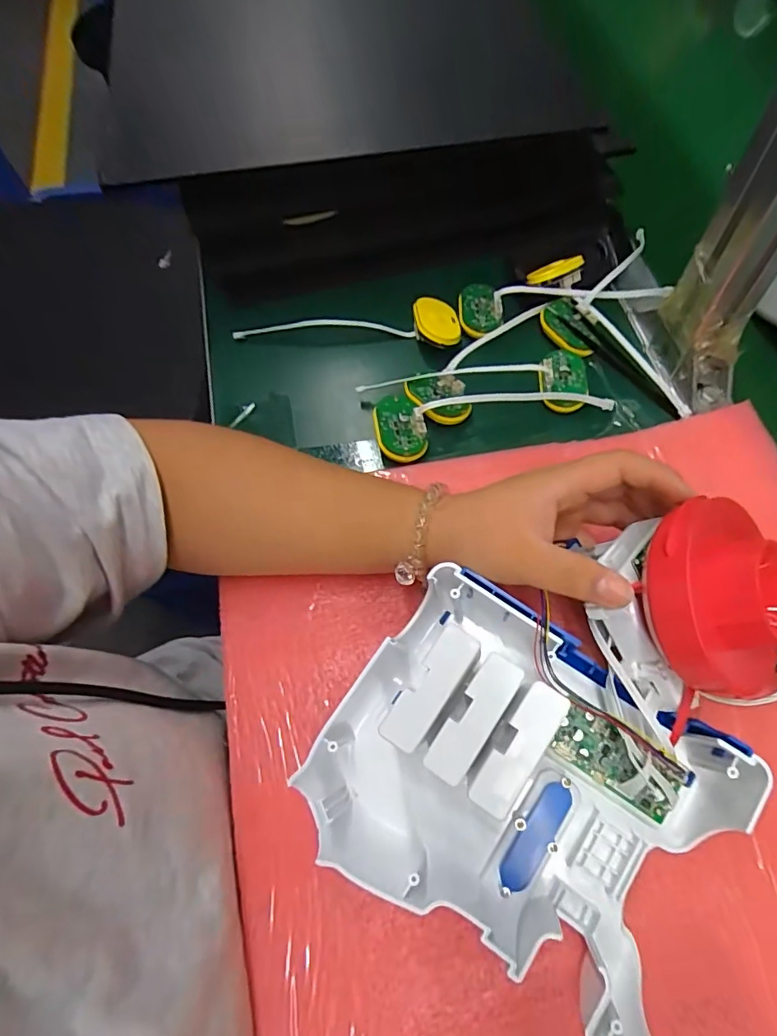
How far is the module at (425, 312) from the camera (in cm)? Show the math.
Edge pixels: (237, 331), (460, 338)
Physical size ≈ 17.9 cm
Apparent size = sqrt((460 - 237)^2 + (338 - 331)^2) = 223 px
Focal length ≈ 480 px
Depth = focal length * physical size / apparent size = 480 * 17.9 / 223 = 38.5 cm
